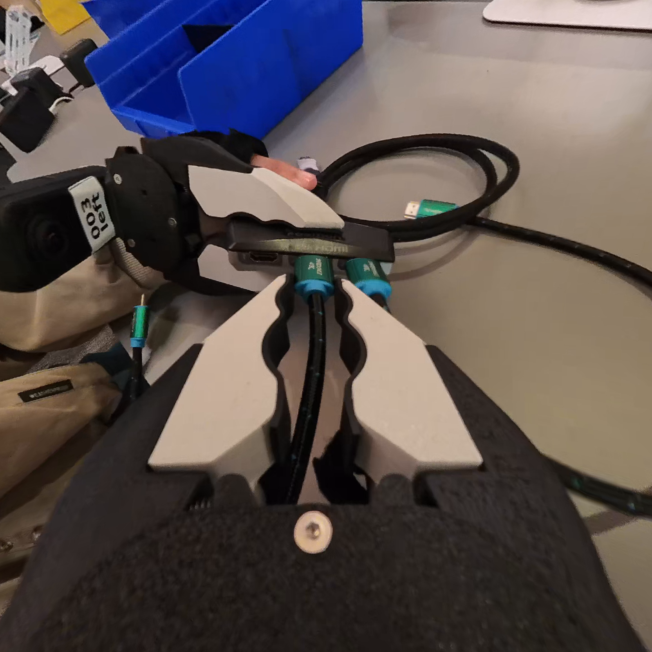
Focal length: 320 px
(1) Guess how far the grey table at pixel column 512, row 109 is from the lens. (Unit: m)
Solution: Depth: 0.284 m.
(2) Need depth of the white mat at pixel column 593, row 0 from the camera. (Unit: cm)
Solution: Looks like 32.4 cm.
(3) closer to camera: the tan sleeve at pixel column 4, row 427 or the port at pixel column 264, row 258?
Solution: Pretty sure it's the port.
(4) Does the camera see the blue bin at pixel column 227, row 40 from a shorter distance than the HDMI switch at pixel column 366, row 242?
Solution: no
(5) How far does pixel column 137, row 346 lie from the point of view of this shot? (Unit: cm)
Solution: That's 23.9 cm.
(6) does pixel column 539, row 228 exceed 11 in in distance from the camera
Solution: no
